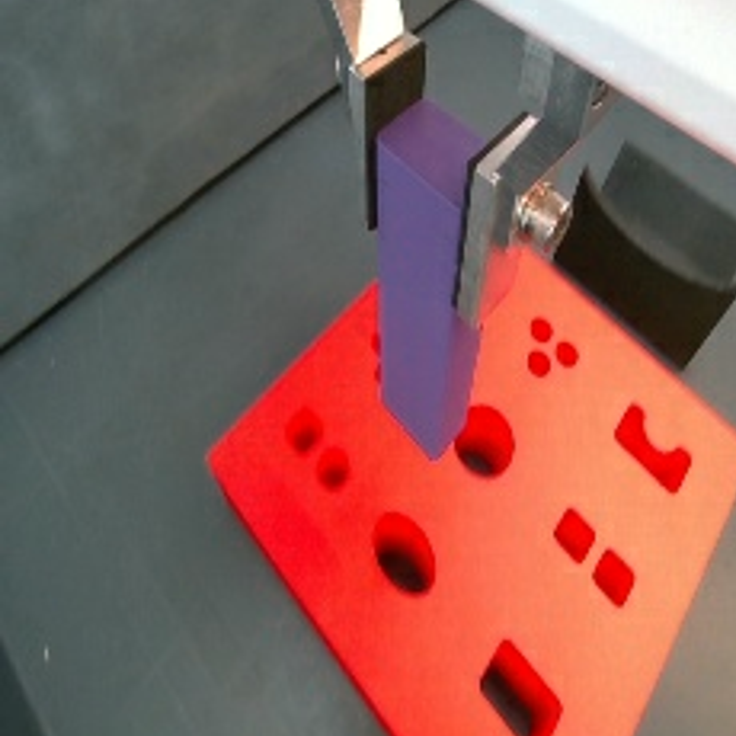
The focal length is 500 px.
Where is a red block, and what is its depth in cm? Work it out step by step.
Position in the image: (529, 587)
Edge pixels: (349, 672), (647, 354)
Size in the image = √((647 − 349)² + (672 − 354)²) = 436 px
True size ≈ 22.7 cm
Depth = focal length × true size ÷ size in the image = 500 × 22.7 ÷ 436 = 26.0 cm
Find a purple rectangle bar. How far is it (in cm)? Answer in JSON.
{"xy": [427, 353], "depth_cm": 17.4}
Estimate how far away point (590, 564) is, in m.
0.260
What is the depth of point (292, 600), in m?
0.293
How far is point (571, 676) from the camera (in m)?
0.238
